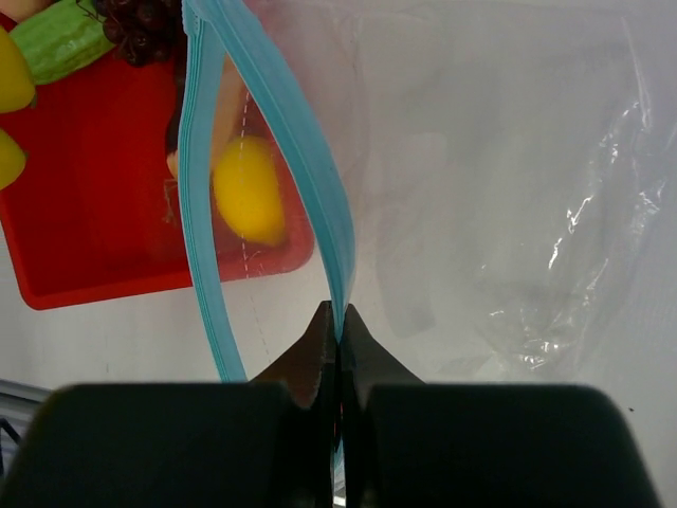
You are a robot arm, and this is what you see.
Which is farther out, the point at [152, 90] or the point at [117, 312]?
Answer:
the point at [117, 312]
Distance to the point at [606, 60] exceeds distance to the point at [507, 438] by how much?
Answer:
241 mm
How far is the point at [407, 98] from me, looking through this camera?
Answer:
317 mm
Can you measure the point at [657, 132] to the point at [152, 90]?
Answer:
405 mm
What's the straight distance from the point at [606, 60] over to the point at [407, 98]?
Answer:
134 mm
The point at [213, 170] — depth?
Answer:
316 mm
